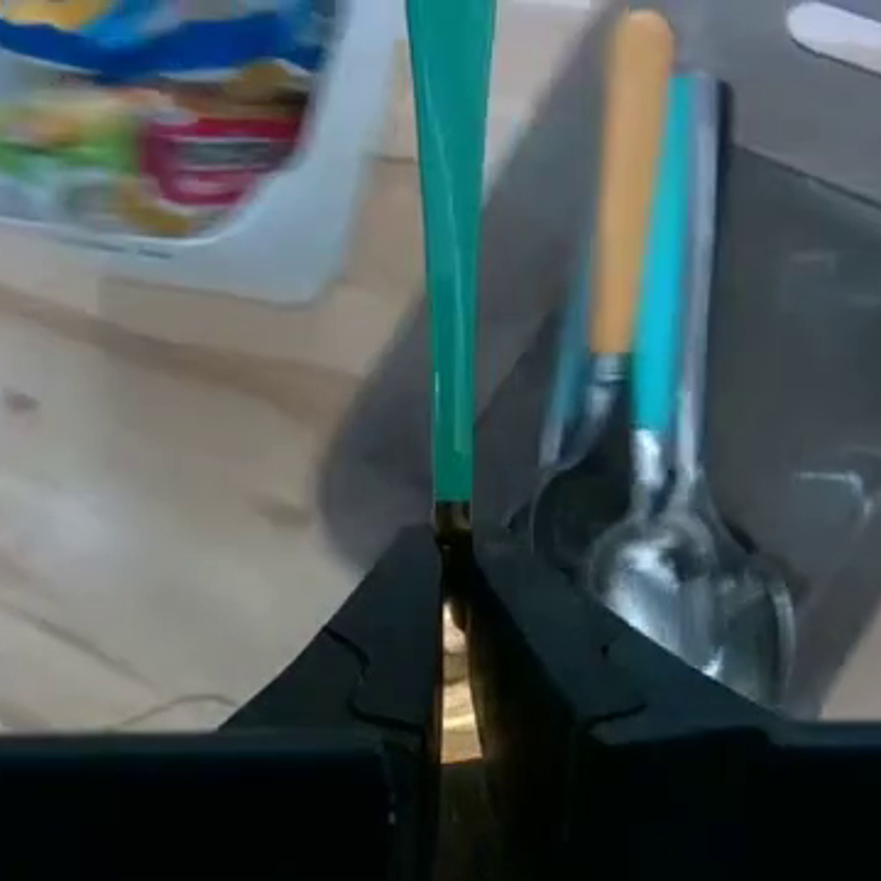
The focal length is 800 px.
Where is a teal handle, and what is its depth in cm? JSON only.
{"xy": [657, 343], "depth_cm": 24.5}
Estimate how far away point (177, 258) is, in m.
0.289
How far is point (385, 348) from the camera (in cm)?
31.0
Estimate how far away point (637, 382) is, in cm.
24.7
